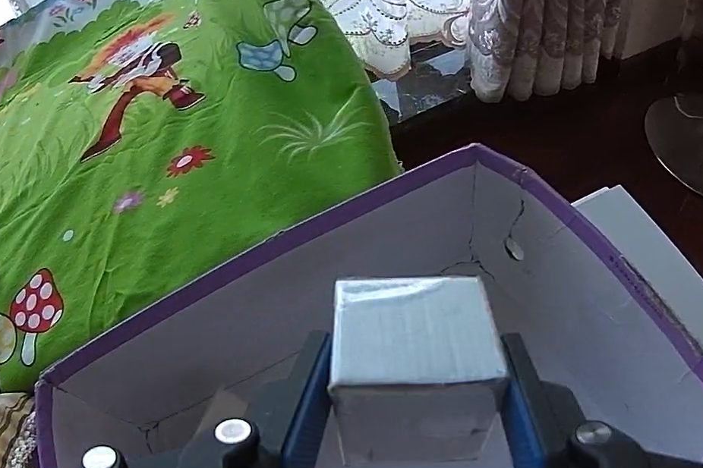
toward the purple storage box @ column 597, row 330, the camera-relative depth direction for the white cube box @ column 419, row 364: farther
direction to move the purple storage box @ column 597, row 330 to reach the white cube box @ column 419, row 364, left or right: left
